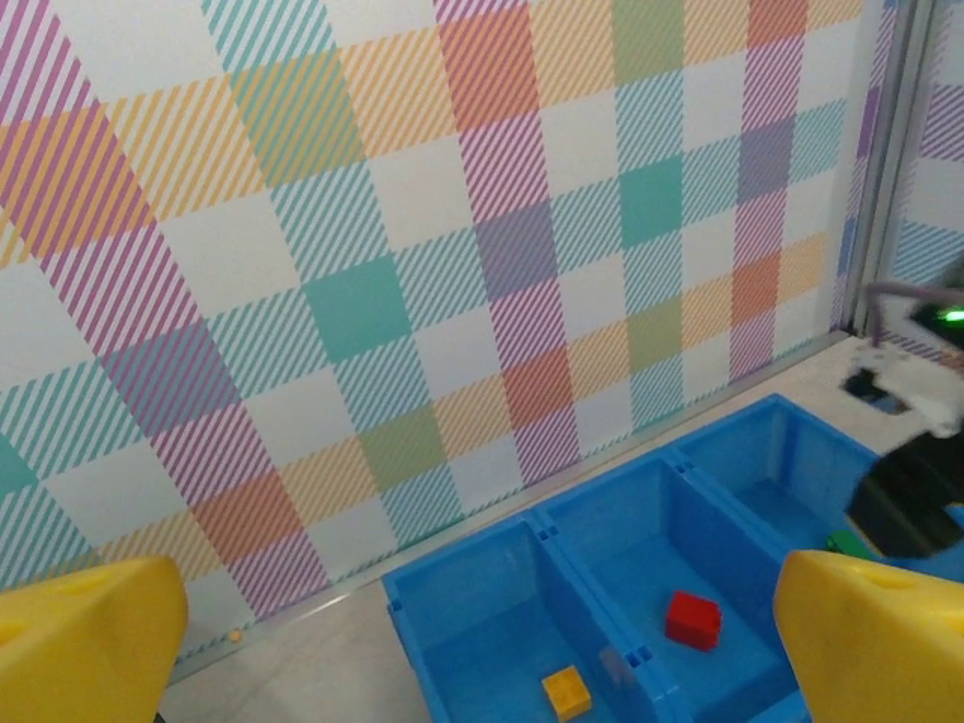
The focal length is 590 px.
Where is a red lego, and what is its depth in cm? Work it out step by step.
Pixel: (695, 618)
Endpoints: (687, 643), (701, 598)
Apparent span = √((701 − 687)² + (643 − 598)²) = 47 px
True span ≈ 4.1 cm
Depth = focal length × true span / apparent span = 590 × 4.1 / 47 = 51.5 cm
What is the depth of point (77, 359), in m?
0.474
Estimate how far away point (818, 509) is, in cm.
62.6
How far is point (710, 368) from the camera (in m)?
0.836
